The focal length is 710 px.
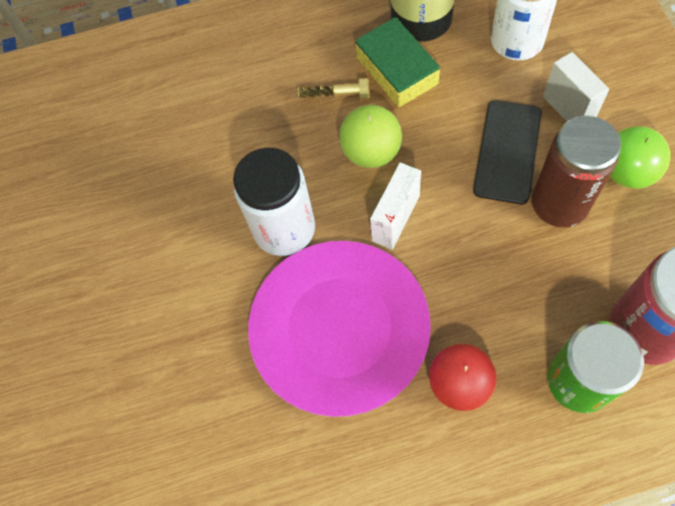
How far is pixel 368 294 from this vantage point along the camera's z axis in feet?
2.795

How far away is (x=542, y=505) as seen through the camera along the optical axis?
74.9 centimetres

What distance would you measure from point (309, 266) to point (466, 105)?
310 mm

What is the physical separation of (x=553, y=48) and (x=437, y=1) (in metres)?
0.181

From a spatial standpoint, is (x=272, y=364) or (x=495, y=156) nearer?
(x=272, y=364)

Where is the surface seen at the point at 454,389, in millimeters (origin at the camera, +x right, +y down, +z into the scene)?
(123, 143, 743)

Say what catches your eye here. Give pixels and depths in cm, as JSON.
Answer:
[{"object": "phone", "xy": [507, 152], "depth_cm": 90.9}, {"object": "plate", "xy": [339, 328], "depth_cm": 83.8}]

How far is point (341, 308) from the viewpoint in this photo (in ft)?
2.781

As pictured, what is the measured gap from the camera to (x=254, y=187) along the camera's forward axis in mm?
768

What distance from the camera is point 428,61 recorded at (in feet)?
3.073

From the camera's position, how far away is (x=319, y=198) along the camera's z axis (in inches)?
35.90

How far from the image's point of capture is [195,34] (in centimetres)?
103.0

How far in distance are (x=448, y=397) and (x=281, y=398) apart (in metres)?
0.193

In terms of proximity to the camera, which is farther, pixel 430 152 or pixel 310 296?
pixel 430 152

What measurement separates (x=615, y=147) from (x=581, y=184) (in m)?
0.052

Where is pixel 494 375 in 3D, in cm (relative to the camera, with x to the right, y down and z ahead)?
(16.9, 13.2, 75.8)

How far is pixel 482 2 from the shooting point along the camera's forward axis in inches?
39.99

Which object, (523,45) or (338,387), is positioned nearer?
(338,387)
